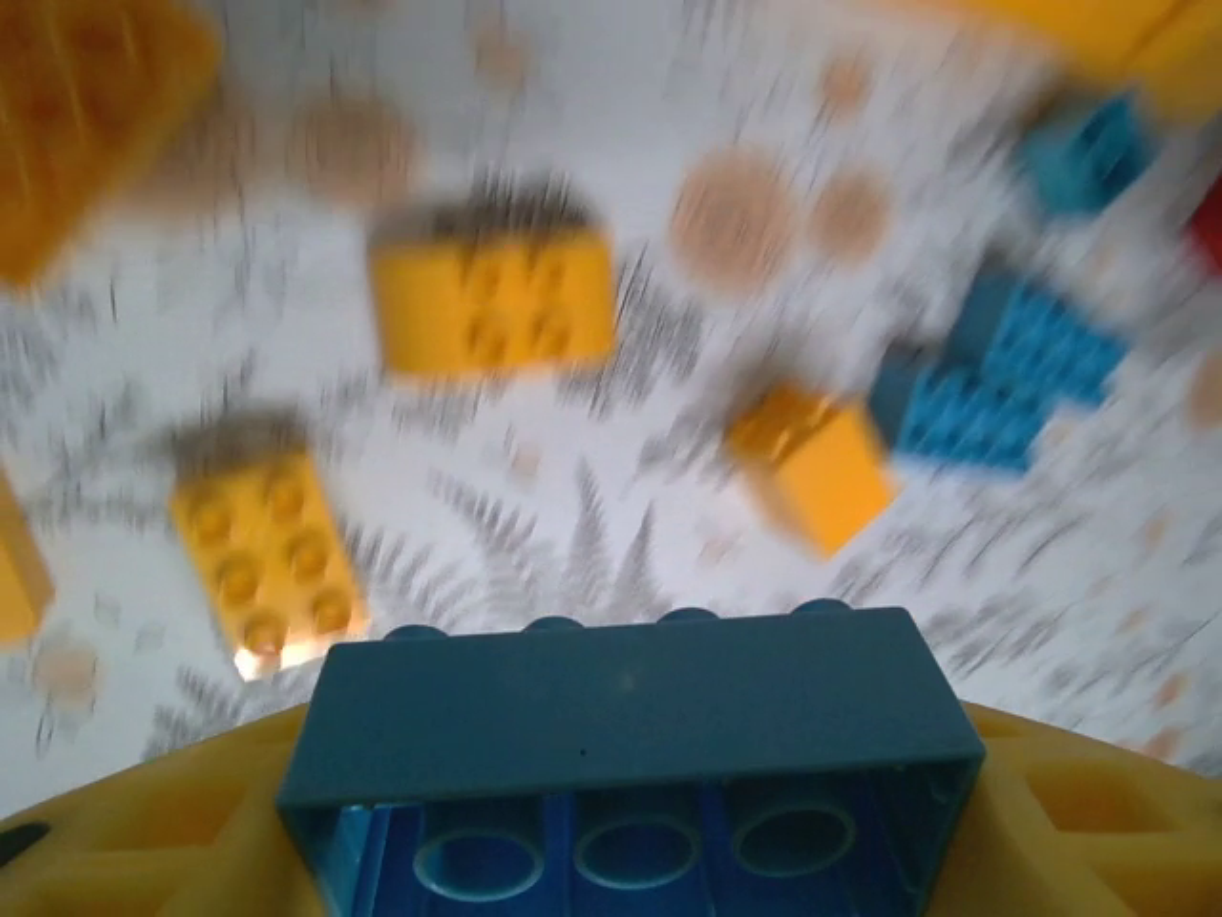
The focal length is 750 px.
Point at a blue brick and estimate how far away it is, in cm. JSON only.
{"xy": [690, 765], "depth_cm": 6.6}
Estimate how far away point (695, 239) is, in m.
0.215
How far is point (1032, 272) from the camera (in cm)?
26.9
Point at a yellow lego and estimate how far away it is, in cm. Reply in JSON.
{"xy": [256, 526], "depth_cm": 17.2}
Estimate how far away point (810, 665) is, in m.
0.075
